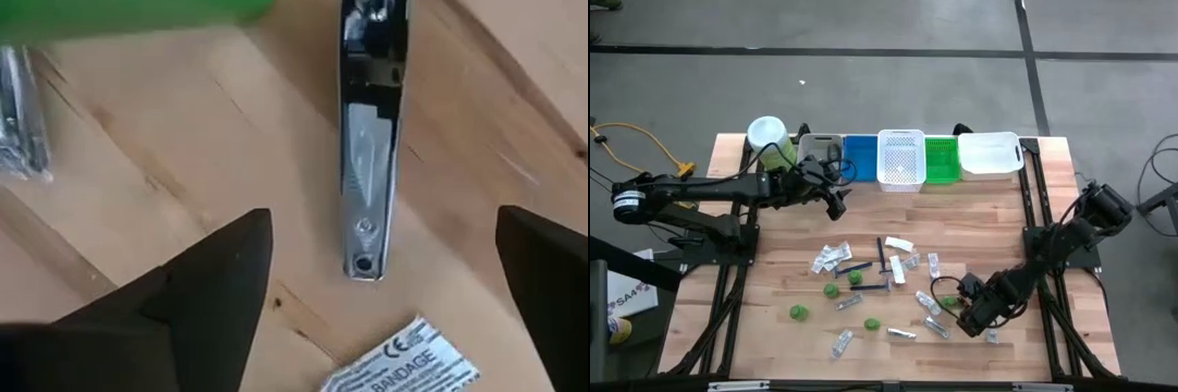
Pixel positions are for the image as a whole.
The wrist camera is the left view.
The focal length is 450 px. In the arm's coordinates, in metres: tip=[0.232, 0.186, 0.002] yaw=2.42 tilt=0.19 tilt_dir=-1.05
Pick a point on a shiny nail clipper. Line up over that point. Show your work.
Shiny nail clipper: at (369, 119)
Where the gripper would land: (395, 211)
Error right in the image ≈ -0.006 m
Error up in the image ≈ 0.025 m
Image right, in the arm's axes = (cos(yaw), sin(yaw)) = (cos(2.42), sin(2.42)) = (-0.751, 0.661)
Image up, in the arm's axes = (-sin(yaw), cos(yaw)) = (-0.661, -0.751)
Move = error right × image right + error up × image up = -0.006 × (-0.751, 0.661) + 0.025 × (-0.661, -0.751) = (-0.012, -0.023) m
New position = tip + move = (0.232, 0.186) + (-0.012, -0.023) = (0.220, 0.163) m
Distance to move = √((-0.012)² + (-0.023)²) = 0.026 m
Lined up to begin with (within 0.02 m)? 0.026 ≥ 0.02, so no
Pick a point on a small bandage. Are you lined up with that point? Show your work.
Small bandage: at (403, 360)
Where the gripper would land: (395, 211)
Error right in the image ≈ 0.004 m
Error up in the image ≈ -0.053 m
Image right, in the arm's axes = (cos(yaw), sin(yaw)) = (cos(2.42), sin(2.42)) = (-0.751, 0.661)
Image up, in the arm's axes = (-sin(yaw), cos(yaw)) = (-0.661, -0.751)
Move = error right × image right + error up × image up = 0.004 × (-0.751, 0.661) + (-0.053) × (-0.661, -0.751) = (0.032, 0.042) m
New position = tip + move = (0.232, 0.186) + (0.032, 0.042) = (0.264, 0.228) m
Distance to move = √(0.032² + 0.042²) = 0.053 m
Lined up (within 0.02 m)? 0.053 ≥ 0.02, so no
